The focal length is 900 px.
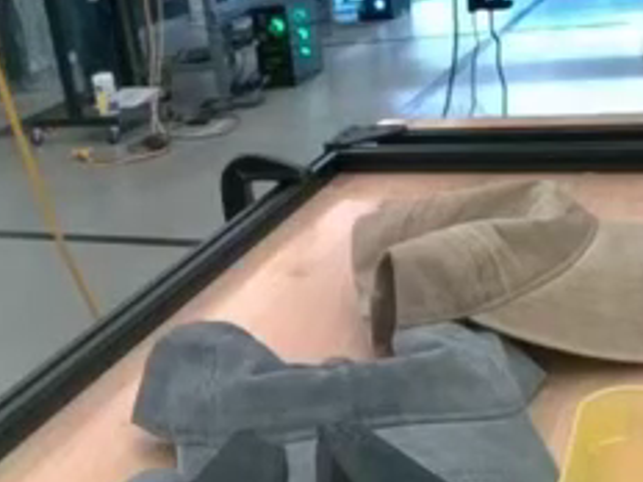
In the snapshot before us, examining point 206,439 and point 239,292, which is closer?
point 206,439

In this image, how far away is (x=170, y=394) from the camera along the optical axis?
16.13 inches

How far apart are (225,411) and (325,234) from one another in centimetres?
32.5

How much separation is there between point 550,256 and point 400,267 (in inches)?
3.53

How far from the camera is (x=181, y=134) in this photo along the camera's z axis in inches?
172.03

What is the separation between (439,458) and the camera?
1.163 ft

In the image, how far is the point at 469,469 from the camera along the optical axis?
35.1 cm

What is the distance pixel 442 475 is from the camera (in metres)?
0.34

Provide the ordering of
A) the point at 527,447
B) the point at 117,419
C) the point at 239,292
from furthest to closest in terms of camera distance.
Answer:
the point at 239,292, the point at 117,419, the point at 527,447

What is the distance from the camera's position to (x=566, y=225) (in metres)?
0.51

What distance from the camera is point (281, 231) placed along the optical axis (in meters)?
0.71

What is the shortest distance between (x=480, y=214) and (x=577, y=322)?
9.5cm

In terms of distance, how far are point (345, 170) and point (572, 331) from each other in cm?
39.3

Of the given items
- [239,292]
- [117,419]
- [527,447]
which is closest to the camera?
[527,447]

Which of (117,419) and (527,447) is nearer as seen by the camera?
(527,447)

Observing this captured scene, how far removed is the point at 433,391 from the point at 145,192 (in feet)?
10.83

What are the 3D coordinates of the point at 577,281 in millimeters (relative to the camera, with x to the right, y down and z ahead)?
(136, 23, 504)

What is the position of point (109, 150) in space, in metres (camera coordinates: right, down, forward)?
(-1.024, -0.430, 4.243)

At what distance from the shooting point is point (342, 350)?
52.2 cm

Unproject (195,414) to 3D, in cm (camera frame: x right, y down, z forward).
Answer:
(-5.7, 7.8, 39.7)

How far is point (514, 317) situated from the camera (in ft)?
1.56

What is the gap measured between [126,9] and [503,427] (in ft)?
14.01
